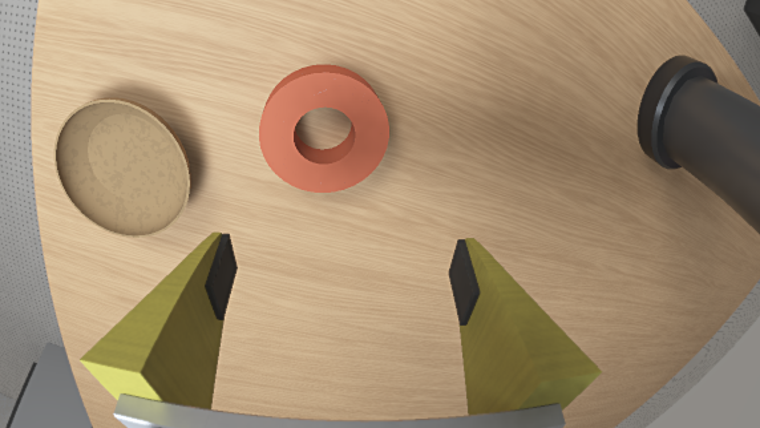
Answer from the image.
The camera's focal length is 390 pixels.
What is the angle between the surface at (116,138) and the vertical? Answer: 90 deg
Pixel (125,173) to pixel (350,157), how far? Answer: 13.7 cm
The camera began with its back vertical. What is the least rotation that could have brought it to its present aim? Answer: 54 deg
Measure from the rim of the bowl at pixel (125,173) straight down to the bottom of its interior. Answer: 1.8 cm
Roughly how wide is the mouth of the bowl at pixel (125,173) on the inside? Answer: 8.5 cm
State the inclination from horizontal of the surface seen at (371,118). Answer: 0 deg
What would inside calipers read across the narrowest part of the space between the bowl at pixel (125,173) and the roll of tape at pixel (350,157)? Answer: 4.1 cm
